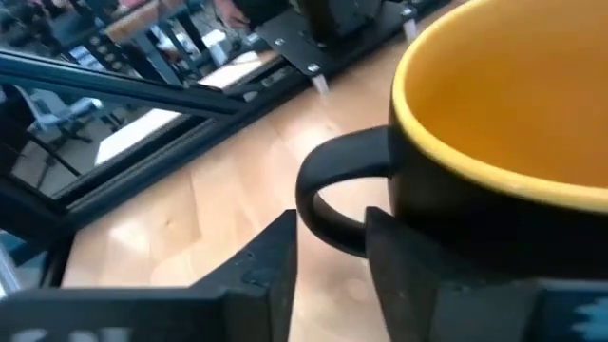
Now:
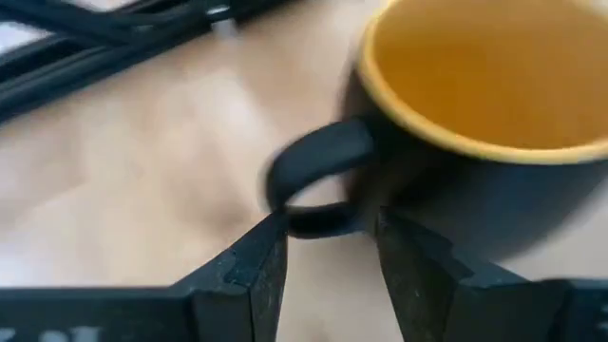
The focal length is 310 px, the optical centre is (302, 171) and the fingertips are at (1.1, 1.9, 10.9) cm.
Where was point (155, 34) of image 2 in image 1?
[261, 97]
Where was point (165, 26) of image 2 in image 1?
[269, 89]
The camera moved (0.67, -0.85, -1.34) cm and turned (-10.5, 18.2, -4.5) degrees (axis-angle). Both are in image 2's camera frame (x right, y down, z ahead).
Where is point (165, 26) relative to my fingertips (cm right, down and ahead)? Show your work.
Same point in image 1: (269, 89)
Lens distortion: small, but the point shifts too little to triangulate reliably
Depth by eye: about 27.8 cm
Right of the camera = (x - centre x) * depth / focal length = (165 - 302) * 27.8 / 310 = -12.3 cm
Down from the camera = (y - centre y) * depth / focal length = (26 - 171) * 27.8 / 310 = -13.0 cm
From the fingertips = (right, down, depth) - fingertips = (-12.3, -13.0, 27.8) - (1.1, 1.9, 10.9) = (-13.4, -14.9, 16.9) cm
If I closed now, would that point be between the fingertips? no
